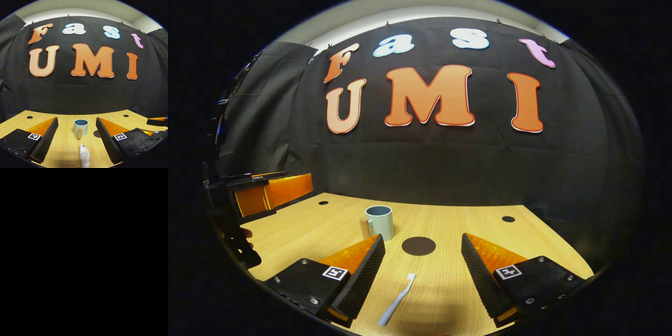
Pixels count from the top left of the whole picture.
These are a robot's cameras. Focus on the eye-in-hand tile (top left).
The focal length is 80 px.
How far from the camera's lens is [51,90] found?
0.598 m

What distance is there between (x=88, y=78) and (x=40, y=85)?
421mm

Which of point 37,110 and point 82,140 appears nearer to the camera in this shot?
point 82,140

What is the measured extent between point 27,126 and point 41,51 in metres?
0.687

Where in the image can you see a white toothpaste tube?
[84, 156]

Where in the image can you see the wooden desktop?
(66, 149)

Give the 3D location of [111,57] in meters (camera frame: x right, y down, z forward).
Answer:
(0.257, -0.275, 0.618)

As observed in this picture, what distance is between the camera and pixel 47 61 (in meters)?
0.561

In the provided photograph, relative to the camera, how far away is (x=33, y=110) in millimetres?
591

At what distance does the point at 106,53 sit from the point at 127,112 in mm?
659

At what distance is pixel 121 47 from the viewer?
61.3 centimetres

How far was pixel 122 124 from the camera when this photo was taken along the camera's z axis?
0.372m

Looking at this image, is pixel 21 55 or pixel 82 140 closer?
pixel 82 140

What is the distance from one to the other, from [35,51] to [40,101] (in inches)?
21.39

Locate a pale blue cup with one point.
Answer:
(82, 125)

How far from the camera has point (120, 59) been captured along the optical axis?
631mm

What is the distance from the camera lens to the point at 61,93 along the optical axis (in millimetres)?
611

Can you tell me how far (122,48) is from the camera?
0.615 meters

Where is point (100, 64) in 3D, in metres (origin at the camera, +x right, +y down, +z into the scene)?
(0.143, -0.193, 0.617)
